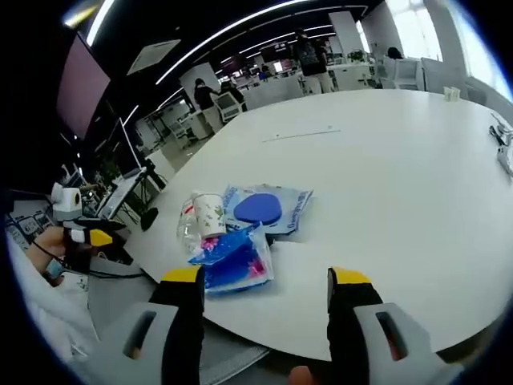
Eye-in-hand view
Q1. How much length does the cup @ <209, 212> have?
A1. close to 8.5 centimeters

